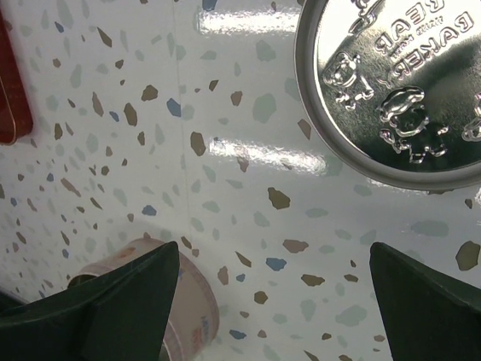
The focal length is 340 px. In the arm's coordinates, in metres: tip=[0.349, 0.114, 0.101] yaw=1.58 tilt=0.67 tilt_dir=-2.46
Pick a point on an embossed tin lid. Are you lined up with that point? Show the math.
Embossed tin lid: pixel (420, 91)
Going straight down, the gripper lands at: (335, 193)
Offset right in the image ≈ 0.046 m
Offset up in the image ≈ 0.066 m
Image right, in the arm's axes = (cos(yaw), sin(yaw)) = (cos(1.58), sin(1.58)) = (-0.009, 1.000)
Image up, in the arm's axes = (-sin(yaw), cos(yaw)) = (-1.000, -0.009)
Move = offset right × image right + offset up × image up = 0.046 × (-0.009, 1.000) + 0.066 × (-1.000, -0.009) = (-0.066, 0.045) m
Target = tip + move = (0.349, 0.114) + (-0.066, 0.045) = (0.283, 0.159) m
Length of the move = √((-0.066)² + 0.045²) = 0.080 m
Lined up (within 0.02 m)? 0.080 ≥ 0.02, so no
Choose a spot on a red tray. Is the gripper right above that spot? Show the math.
Red tray: pixel (15, 123)
Going straight down, the gripper lands at: (335, 193)
Offset right in the image ≈ -0.321 m
Offset up in the image ≈ 0.032 m
Image right, in the arm's axes = (cos(yaw), sin(yaw)) = (cos(1.58), sin(1.58)) = (-0.009, 1.000)
Image up, in the arm's axes = (-sin(yaw), cos(yaw)) = (-1.000, -0.009)
Move = offset right × image right + offset up × image up = -0.321 × (-0.009, 1.000) + 0.032 × (-1.000, -0.009) = (-0.029, -0.321) m
Target = tip + move = (0.349, 0.114) + (-0.029, -0.321) = (0.320, -0.207) m
Length of the move = √((-0.029)² + (-0.321)²) = 0.322 m
Lined up (within 0.02 m)? 0.322 ≥ 0.02, so no
